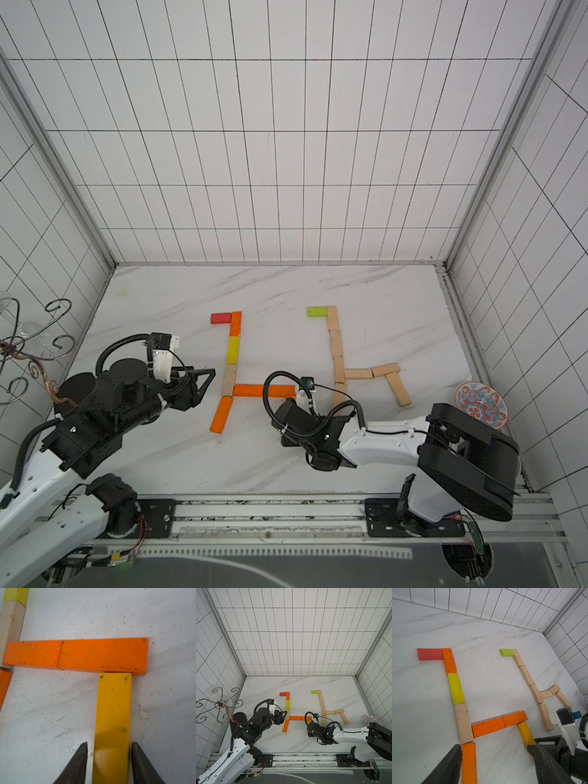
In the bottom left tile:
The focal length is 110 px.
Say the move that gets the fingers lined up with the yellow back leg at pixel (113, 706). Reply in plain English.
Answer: Centering the claw on the yellow back leg at pixel (113, 706) means moving it 0.3 centimetres right and 3.6 centimetres up.
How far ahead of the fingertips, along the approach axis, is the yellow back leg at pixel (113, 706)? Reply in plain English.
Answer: In the pointing direction, the distance still to close between the jaws and the yellow back leg at pixel (113, 706) is 0.7 centimetres.
